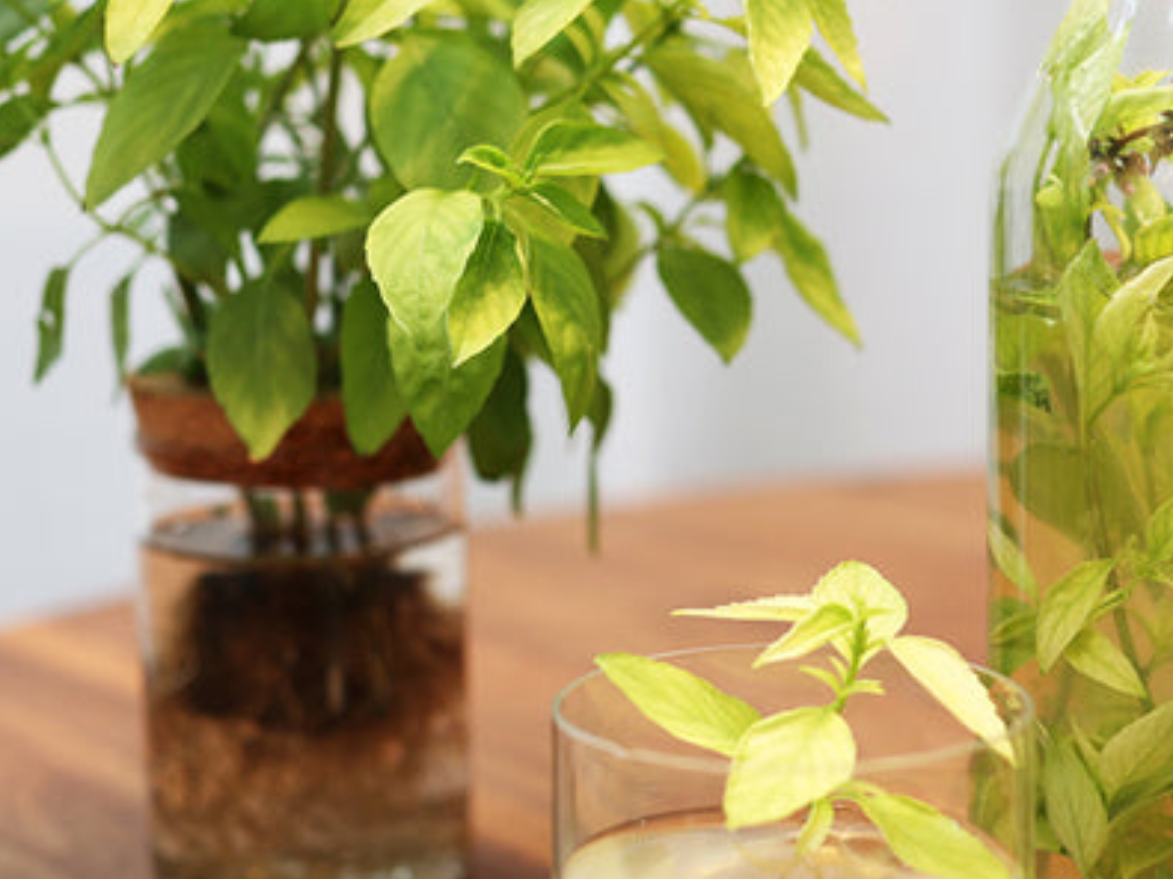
The span of the glass rim at x=723, y=767 along its longest direction is 8.1cm.
In reality, the yellow-green leaf at x=262, y=360 is 2.3cm wide.
From one end to the other, the lemon verbena sprig at x=824, y=732 is roughly 7.8cm.
The estimated distance from the yellow-green leaf at x=262, y=360 to the lemon verbena sprig at x=824, y=732 is 20.1cm.
